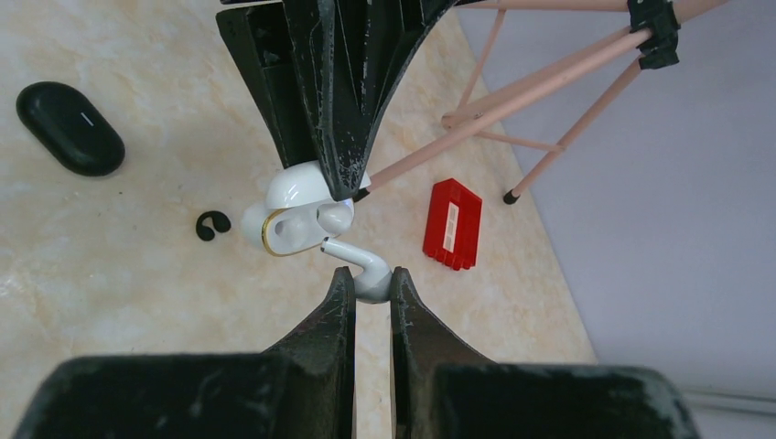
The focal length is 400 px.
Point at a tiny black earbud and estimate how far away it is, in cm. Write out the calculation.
Location: (221, 224)
Endpoints: (196, 233), (226, 216)
Span in pixels = √((226 − 196)² + (233 − 216)²) = 34 px
Actual span ≈ 2.6 cm
Distance from the camera = focal length × actual span ÷ span in pixels = 400 × 2.6 ÷ 34 = 30.6 cm
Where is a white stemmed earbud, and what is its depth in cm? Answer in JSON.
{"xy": [372, 281], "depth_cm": 13.1}
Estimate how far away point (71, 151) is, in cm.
25.3
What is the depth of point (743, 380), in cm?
61.0
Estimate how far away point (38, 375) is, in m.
0.239
